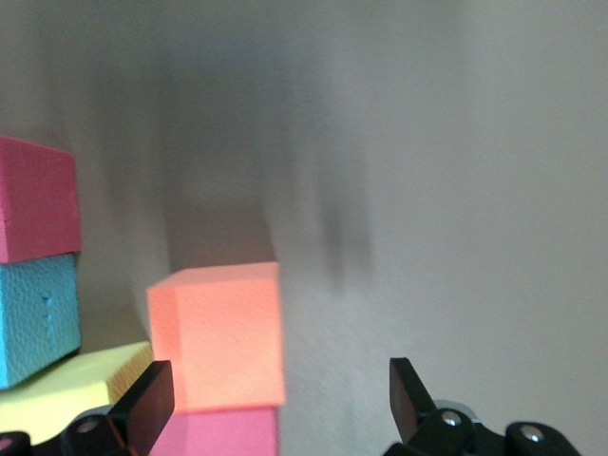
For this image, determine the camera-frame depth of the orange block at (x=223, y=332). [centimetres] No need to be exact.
around 16 centimeters
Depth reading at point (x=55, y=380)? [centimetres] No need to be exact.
around 18 centimeters
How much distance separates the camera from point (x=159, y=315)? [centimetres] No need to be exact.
around 16 centimeters
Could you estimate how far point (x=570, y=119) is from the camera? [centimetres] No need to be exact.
around 23 centimeters
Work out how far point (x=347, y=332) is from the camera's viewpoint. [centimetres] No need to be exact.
around 23 centimeters
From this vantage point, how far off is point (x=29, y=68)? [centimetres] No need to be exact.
around 22 centimeters
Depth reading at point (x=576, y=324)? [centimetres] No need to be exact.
around 24 centimeters
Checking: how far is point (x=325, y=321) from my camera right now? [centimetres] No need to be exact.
around 23 centimeters
